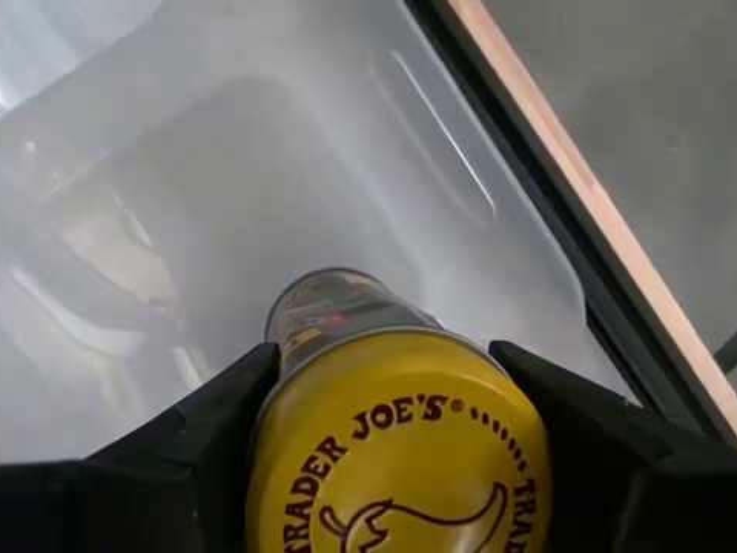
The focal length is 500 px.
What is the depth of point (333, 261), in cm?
19.9
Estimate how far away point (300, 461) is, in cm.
6.5
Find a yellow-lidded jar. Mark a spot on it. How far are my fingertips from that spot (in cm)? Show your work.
Where the fingertips would meet: pixel (391, 363), depth: about 10.9 cm
Yellow-lidded jar: pixel (398, 447), depth: about 6.7 cm
Forward = object depth - fingertip depth = 6.7 - 10.9 = -4.2 cm
Right of the fingertips: about -0.3 cm
Down from the fingertips: about 0.4 cm
Distance = sqrt(forward^2 + right^2 + down^2) = sqrt((-4.2)^2 + (-0.3)^2 + 0.4^2) = 4.2 cm
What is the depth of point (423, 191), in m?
0.206
